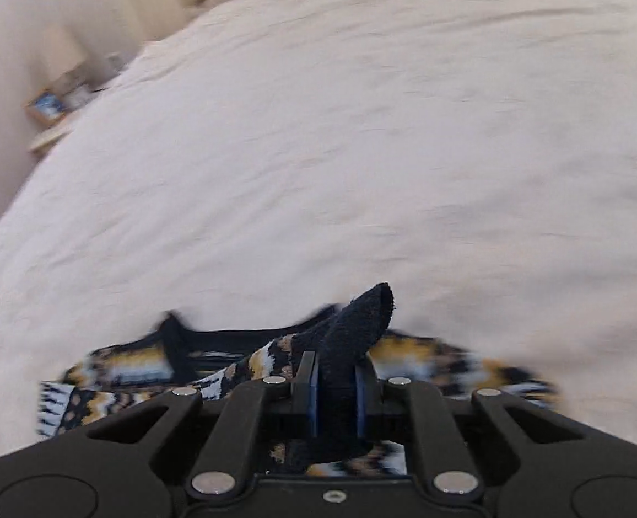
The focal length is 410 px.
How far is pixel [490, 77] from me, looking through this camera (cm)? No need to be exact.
48 cm

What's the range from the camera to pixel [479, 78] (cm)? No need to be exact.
49 cm

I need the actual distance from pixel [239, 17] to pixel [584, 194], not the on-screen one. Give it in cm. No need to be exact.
108 cm

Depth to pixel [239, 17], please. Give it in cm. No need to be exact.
103 cm

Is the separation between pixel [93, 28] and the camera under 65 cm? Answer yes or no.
no

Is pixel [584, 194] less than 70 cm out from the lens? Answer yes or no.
yes

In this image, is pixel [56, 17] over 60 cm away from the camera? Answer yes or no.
yes

